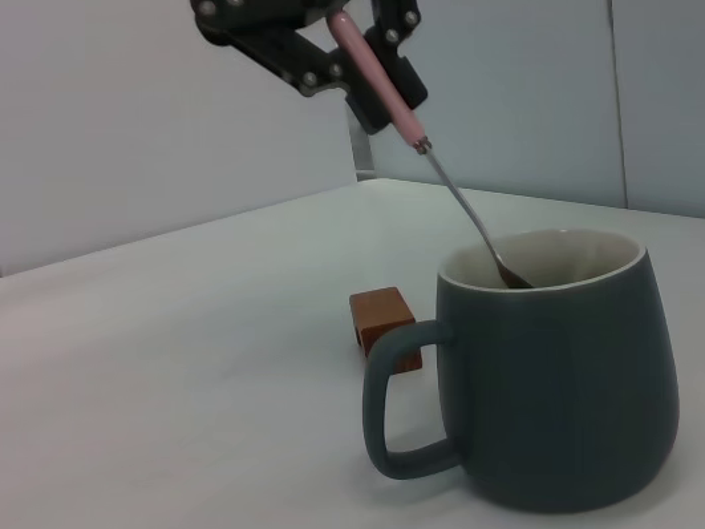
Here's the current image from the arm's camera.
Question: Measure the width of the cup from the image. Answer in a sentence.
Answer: The true width of the cup is 0.114 m.

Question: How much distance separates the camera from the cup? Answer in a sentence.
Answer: The cup is at a depth of 0.275 m.

